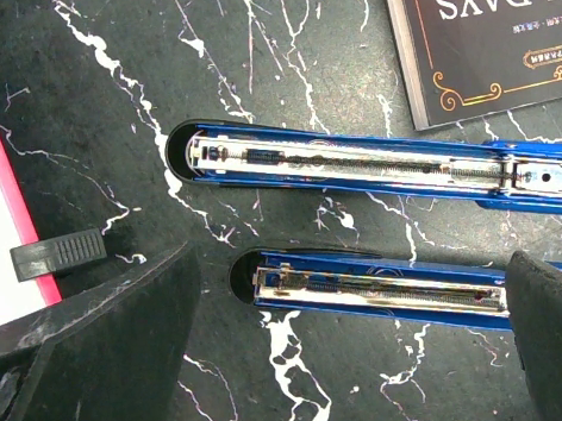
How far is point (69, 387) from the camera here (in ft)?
0.296

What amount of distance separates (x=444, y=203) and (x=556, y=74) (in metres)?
0.077

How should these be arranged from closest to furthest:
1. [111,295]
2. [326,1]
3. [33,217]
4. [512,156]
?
[111,295], [512,156], [326,1], [33,217]

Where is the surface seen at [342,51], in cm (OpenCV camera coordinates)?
(2.8, -7.3, 23.2)

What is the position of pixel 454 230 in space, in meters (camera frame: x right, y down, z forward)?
(0.082, 0.009, 0.236)

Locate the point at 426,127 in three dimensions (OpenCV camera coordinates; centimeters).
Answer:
(6.4, -3.6, 21.9)

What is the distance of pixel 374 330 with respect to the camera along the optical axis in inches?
9.60

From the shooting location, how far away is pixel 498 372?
0.241 meters

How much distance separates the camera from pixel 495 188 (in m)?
0.209

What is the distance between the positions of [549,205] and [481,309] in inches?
2.25

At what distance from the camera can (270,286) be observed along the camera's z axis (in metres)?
0.220

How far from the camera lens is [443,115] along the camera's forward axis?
0.684 feet

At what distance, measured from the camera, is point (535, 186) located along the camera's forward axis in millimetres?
205

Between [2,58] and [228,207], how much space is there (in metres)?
0.118

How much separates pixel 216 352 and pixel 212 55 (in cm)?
13.8

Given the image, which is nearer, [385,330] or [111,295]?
[111,295]

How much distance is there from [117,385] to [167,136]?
15.4 cm

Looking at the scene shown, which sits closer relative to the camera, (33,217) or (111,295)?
(111,295)

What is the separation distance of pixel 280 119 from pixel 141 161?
0.066m

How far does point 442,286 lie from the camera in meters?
0.214

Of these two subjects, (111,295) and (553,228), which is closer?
(111,295)

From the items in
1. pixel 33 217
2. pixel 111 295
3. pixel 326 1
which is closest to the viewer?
pixel 111 295

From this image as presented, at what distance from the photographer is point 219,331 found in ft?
0.819
